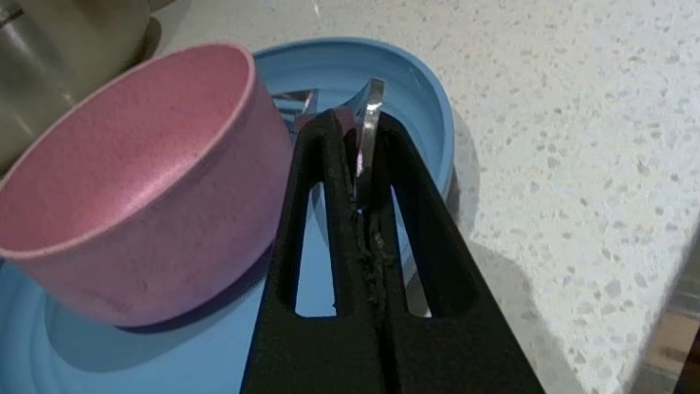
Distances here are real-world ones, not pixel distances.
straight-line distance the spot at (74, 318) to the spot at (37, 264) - 6.4 centimeters
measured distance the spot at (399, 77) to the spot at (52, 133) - 14.9 centimeters
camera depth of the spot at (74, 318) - 24.1 centimeters
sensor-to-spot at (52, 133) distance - 25.5 centimeters
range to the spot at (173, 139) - 28.2 centimeters
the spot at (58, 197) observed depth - 25.3 centimeters
